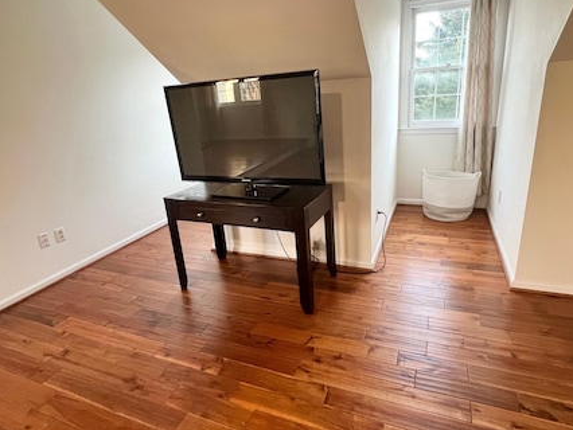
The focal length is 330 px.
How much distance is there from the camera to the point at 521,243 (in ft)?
6.50

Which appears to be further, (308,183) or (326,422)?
(308,183)

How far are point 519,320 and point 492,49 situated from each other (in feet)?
8.29

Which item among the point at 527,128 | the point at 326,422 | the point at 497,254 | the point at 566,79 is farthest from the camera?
the point at 497,254

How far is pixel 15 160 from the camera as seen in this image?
232 centimetres

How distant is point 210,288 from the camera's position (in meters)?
2.34

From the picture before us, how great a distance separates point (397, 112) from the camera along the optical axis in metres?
3.39

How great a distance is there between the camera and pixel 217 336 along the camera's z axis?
72.9 inches

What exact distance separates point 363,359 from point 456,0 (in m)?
3.40

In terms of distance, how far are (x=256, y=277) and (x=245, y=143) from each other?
0.99 m

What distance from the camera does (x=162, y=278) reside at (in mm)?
2535

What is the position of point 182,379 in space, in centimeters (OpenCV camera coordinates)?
(-49, 77, 159)

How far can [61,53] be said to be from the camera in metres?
2.52

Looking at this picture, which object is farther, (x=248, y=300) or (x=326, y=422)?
(x=248, y=300)

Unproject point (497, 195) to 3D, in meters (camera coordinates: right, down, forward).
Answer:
(1.95, -0.19, 2.92)

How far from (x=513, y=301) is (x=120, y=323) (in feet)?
7.85

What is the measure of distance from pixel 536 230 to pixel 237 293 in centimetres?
193

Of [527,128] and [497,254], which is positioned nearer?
[527,128]

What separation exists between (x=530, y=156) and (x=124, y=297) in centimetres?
278

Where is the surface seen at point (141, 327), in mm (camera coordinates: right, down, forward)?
(-850, 660, 1990)

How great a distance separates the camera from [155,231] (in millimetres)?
3502

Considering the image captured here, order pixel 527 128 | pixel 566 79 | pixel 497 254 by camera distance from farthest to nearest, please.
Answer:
pixel 497 254 > pixel 527 128 > pixel 566 79

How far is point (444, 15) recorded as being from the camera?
3.16m
